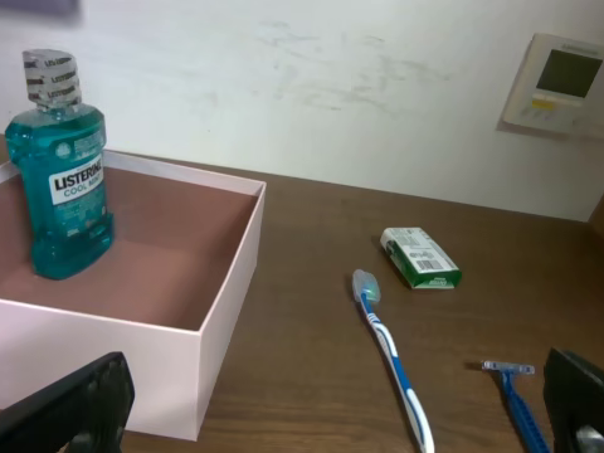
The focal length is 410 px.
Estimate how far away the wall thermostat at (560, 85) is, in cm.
56.3
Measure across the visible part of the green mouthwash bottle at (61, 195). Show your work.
Physical size ~ 17.3 cm
Edge pixels: (47, 51), (69, 275)
Apparent size = sqrt((69 - 47)**2 + (275 - 51)**2) = 225 px
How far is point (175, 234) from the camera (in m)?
0.397
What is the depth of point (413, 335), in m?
0.368
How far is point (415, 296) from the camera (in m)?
0.421
